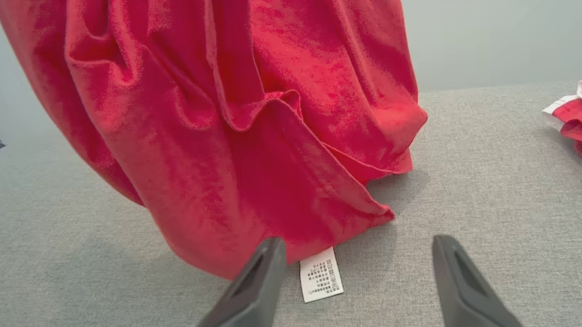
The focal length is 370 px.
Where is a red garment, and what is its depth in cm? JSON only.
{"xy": [216, 63], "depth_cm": 14.9}
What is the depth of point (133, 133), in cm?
14.8
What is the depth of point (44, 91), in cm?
14.5
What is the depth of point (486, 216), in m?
0.271
